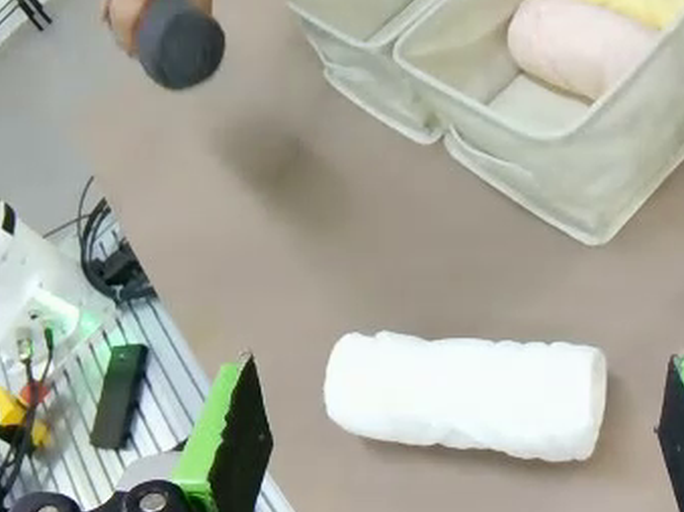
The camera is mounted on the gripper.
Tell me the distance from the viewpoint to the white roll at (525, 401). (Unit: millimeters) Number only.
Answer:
474
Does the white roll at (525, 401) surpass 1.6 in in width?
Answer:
yes
